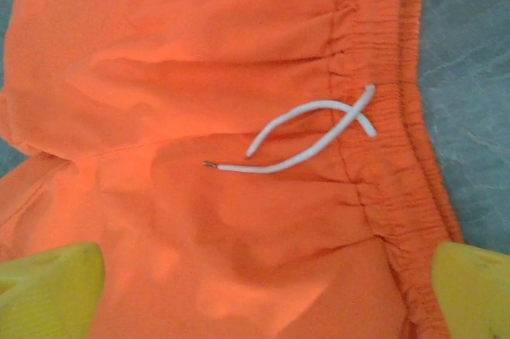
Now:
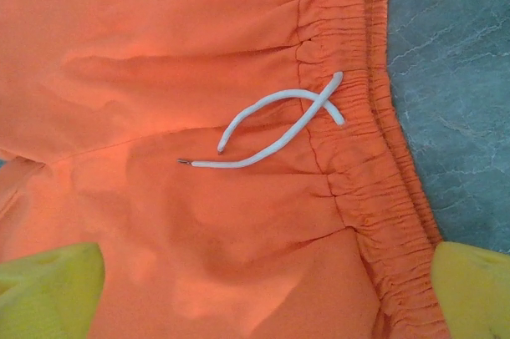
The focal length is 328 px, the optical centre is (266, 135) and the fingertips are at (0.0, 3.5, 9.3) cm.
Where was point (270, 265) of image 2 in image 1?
[298, 270]
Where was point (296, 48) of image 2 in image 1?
[328, 59]
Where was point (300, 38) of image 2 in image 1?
[333, 50]
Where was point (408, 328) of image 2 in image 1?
[435, 336]
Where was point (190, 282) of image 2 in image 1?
[215, 283]
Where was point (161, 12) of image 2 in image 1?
[193, 18]
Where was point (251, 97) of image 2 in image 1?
[282, 105]
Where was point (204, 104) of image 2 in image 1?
[234, 110]
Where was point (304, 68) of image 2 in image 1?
[336, 80]
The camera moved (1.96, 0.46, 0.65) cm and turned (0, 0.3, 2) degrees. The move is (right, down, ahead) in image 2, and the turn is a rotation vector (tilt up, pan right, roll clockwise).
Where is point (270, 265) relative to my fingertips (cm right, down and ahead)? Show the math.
Same point in image 1: (298, 270)
Lens distortion: small
With the camera's turn undone = (298, 270) rotated by (0, -0.3, -2) degrees = (301, 269)
Disparity in x = 301 − 270 = 31 px
Pixels from centre = 301 − 266 = 35 px
Depth = (focal length × move right − pixels from centre × move ahead) ÷ disparity = (328 × 1.96 − 35 × 0.65) ÷ 31 = (642.88 − 22.75) ÷ 31 = 620.13 ÷ 31 = 20.0 cm
Right of the camera = (x − centre x) × depth ÷ focal length = (270 − 266) × 20.0 ÷ 328 = 0.2 cm
Down from the camera = (y − centre y) × depth ÷ focal length = (265 − 135) × 20.0 ÷ 328 = 7.9 cm
Offset = (right, down, depth) − fingertips = (0.2, 7.9, 20.0) − (0.0, 3.5, 9.3) = (0.2, 4.4, 10.7) cm
Between the fingers? no
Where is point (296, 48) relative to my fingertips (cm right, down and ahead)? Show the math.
Same point in image 1: (328, 59)
Lens distortion: small
With the camera's turn undone = (328, 59) rotated by (0, -0.3, -2) degrees = (324, 57)
Disparity in x = 324 − 296 = 28 px
Pixels from centre = 324 − 266 = 58 px
Depth = (focal length × move right − pixels from centre × move ahead) ÷ disparity = (328 × 1.96 − 58 × 0.65) ÷ 28 = (642.88 − 37.7) ÷ 28 = 605.18 ÷ 28 = 21.6 cm
Right of the camera = (x − centre x) × depth ÷ focal length = (296 − 266) × 21.6 ÷ 328 = 2.0 cm
Down from the camera = (y − centre y) × depth ÷ focal length = (48 − 135) × 21.6 ÷ 328 = -5.7 cm
Offset = (right, down, depth) − fingertips = (2.0, -5.7, 21.6) − (0.0, 3.5, 9.3) = (2.0, -9.2, 12.3) cm
Between the fingers? no
